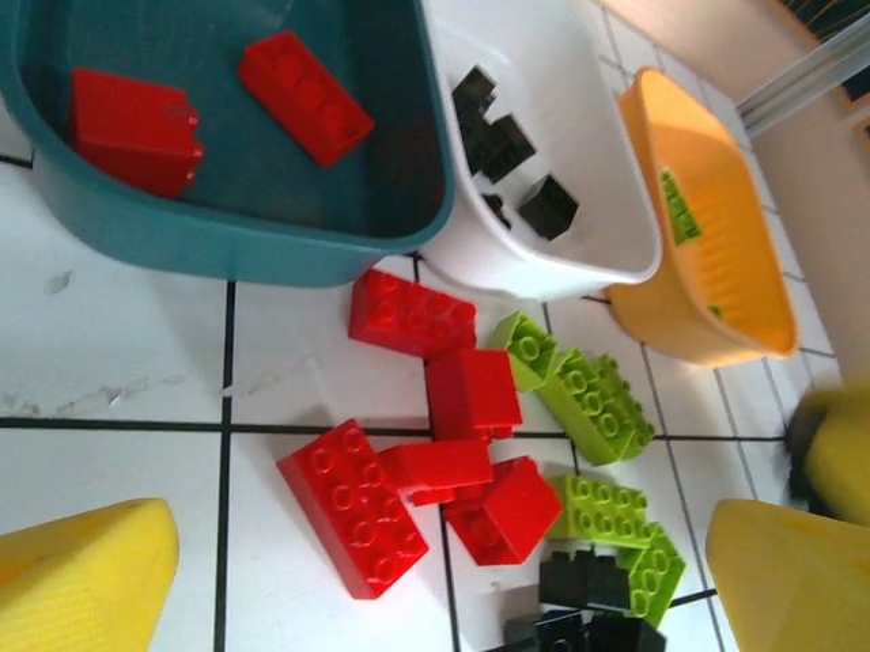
Input: To aim at the teal tray located at (x=316, y=243), where should the TCP go, across and up or down, in inches?
Output: Left by 1.7 inches, then up by 0.6 inches
Input: How far does the hand need to go straight ahead to be even with the lime eight-stud brick located at (x=602, y=512), in inches?
Output: 5.7 inches
Input: Does the lime eight-stud brick located at (x=602, y=512) sit on the left-hand side of the gripper in this picture? Yes or no?
Output: No
Input: I need to point straight at the white tray located at (x=530, y=44). How much left/right, how much up/down, in inches?
Output: Right by 2.8 inches, then up by 3.4 inches
